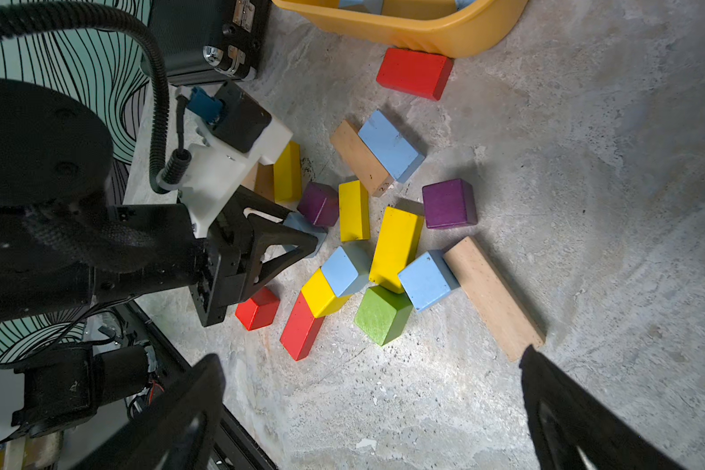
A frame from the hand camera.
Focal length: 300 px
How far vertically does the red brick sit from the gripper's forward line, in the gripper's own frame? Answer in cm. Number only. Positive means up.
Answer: +6.3
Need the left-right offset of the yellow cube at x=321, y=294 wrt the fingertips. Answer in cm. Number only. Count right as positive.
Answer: -4.0
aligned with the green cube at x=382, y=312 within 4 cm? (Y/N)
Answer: N.
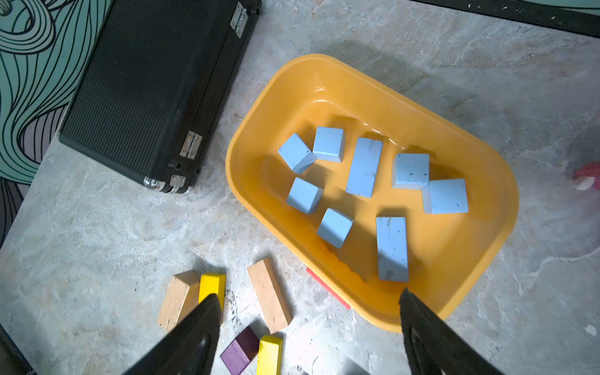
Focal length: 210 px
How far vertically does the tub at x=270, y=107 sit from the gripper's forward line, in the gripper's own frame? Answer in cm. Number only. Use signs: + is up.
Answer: +5.4
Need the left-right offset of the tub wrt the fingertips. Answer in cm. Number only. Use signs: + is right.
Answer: -4.2
